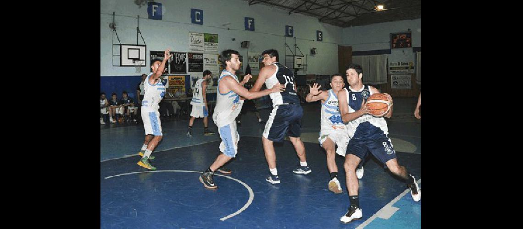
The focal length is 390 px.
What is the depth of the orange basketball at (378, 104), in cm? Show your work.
Endpoints: (365, 104), (391, 104)
Actual size ≈ 26.6 cm
Size in pixels = 391 - 365 = 26 px
Distance = focal length * actual size / size in pixels = 390 * 26.6 / 26 = 399.0 cm
